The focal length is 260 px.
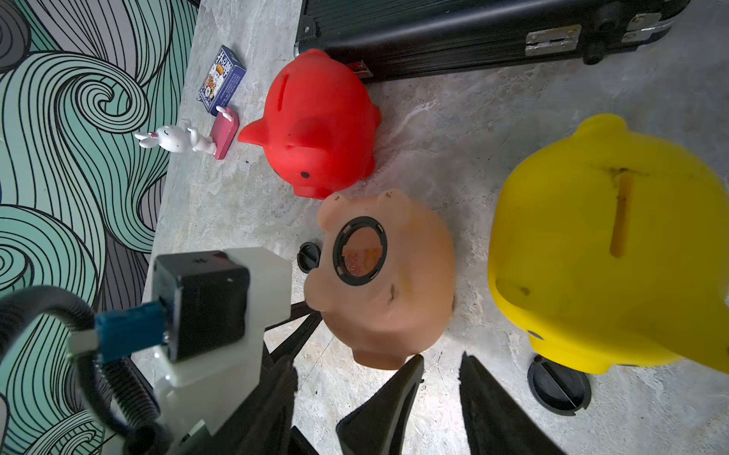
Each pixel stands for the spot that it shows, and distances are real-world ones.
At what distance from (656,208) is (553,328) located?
0.06m

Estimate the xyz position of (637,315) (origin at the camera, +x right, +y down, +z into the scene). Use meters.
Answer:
(0.104, 0.033, 0.099)

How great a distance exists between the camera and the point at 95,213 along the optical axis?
49.7 cm

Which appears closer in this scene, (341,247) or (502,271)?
(502,271)

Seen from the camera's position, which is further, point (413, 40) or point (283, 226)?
point (283, 226)

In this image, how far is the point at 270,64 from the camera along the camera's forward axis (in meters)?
0.38

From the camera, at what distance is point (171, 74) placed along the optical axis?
21.71 inches

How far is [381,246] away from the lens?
0.551ft

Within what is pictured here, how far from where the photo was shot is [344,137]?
217 mm

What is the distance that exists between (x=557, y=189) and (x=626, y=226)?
0.093 feet

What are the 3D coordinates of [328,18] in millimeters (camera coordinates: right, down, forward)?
(-41, -186, 247)

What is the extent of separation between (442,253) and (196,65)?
23.43 inches

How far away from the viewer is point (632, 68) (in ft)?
0.60

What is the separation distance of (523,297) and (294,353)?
162mm

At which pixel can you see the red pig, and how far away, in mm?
(319, 125), 203 mm

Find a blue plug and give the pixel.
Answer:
(125, 330)

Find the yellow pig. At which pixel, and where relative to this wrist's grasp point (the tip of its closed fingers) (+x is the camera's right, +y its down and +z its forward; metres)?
(591, 256), offset (0.091, -0.038, 0.011)

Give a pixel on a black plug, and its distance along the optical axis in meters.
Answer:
(560,388), 0.184 meters

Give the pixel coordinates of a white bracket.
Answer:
(269, 283)

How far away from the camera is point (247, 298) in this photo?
11.6 centimetres

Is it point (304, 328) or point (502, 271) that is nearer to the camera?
point (502, 271)

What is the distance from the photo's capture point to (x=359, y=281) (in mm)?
169
